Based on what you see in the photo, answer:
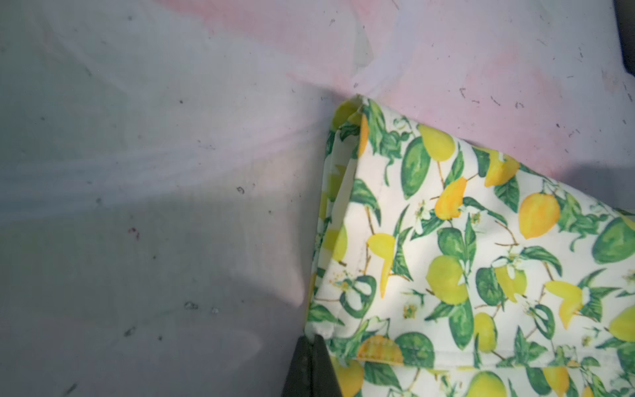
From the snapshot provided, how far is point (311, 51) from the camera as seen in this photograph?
0.112m

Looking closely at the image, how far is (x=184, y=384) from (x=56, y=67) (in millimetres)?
118

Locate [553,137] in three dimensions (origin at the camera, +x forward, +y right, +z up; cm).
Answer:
(16.8, 18.3, 5.1)

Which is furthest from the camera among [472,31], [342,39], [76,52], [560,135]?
[560,135]

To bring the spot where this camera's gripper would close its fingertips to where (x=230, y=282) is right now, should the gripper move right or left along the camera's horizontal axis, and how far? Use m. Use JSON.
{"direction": "left", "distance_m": 0.033}

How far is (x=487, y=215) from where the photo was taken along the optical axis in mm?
124

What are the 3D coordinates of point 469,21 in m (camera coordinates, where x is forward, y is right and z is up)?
(0.151, 0.108, 0.119)

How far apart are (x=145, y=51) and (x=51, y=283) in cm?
8.6

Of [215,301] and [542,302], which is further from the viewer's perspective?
[542,302]

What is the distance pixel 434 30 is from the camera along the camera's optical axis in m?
0.140

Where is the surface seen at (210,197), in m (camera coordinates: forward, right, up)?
(0.092, -0.042, 0.004)

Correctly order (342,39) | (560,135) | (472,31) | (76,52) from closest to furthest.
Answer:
(76,52), (342,39), (472,31), (560,135)

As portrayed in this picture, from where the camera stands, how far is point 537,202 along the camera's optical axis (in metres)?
0.128

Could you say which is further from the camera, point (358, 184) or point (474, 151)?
point (474, 151)

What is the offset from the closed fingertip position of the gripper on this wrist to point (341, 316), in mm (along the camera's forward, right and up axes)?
(-4, 12, 9)

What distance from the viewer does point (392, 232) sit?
100 millimetres

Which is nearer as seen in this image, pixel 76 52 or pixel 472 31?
pixel 76 52

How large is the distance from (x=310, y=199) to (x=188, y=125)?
59 mm

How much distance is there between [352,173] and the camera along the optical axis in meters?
0.089

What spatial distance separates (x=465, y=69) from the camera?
145 mm

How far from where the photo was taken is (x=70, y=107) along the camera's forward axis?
80mm

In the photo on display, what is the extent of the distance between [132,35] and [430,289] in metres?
0.166

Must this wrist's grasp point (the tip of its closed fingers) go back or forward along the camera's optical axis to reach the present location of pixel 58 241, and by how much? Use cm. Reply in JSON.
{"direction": "back", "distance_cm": 2.0}

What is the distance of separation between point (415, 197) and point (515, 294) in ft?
0.292

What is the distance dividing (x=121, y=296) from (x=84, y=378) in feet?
0.086

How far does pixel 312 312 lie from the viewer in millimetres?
89

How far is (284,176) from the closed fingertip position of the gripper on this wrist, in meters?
0.066
